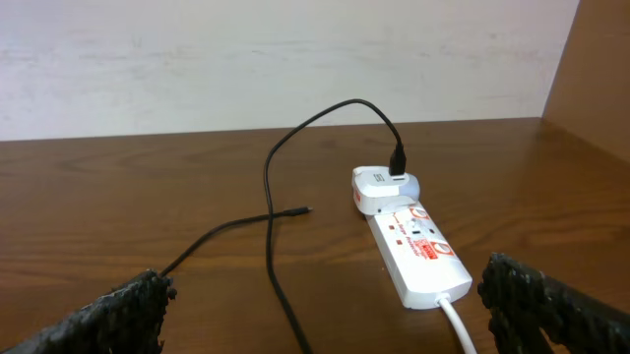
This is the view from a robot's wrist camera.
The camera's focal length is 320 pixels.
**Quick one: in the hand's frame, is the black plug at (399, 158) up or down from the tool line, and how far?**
down: 5.9 centimetres

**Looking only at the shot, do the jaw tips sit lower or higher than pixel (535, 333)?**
higher

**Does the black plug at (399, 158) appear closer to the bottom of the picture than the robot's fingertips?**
no

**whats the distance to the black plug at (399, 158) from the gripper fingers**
28.1 centimetres

